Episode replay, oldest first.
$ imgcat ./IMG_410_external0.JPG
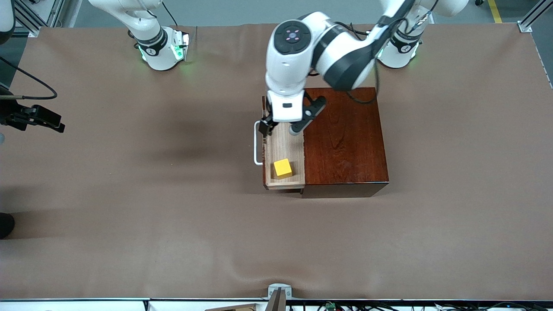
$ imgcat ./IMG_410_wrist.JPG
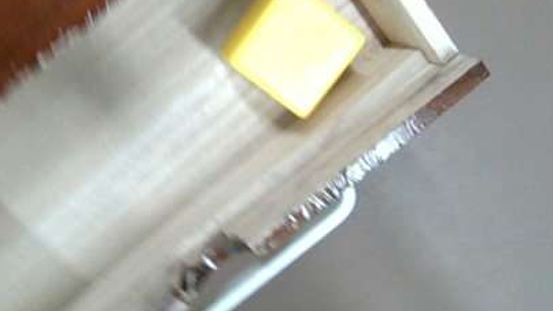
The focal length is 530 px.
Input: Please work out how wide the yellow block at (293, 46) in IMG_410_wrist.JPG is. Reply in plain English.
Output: Something like 5.7 cm.
